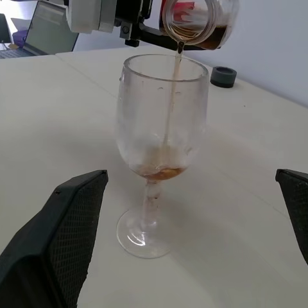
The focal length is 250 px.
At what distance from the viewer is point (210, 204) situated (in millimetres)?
312

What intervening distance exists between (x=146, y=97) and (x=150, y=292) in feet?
0.557

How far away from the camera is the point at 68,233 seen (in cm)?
6.7

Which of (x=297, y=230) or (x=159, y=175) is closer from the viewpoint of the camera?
(x=297, y=230)

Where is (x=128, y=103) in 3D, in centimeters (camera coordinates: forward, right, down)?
(16.4, -1.6, -3.3)

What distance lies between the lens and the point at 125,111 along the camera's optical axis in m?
0.169

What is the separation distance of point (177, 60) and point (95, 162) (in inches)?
8.43

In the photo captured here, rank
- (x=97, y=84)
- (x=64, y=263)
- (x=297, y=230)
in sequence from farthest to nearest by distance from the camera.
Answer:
(x=97, y=84) > (x=297, y=230) > (x=64, y=263)

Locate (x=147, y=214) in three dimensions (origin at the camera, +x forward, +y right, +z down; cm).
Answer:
(25.4, -0.7, 6.1)

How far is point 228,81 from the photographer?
625mm

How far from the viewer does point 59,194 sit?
0.250ft

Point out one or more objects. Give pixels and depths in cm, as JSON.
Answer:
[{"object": "drink", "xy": [171, 96], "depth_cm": 15.3}]

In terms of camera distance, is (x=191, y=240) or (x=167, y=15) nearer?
(x=167, y=15)

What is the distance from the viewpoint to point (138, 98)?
0.158 meters

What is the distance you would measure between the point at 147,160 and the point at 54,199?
0.371 ft

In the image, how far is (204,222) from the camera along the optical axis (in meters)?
0.289

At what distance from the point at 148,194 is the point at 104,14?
152mm

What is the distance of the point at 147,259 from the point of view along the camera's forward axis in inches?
9.71
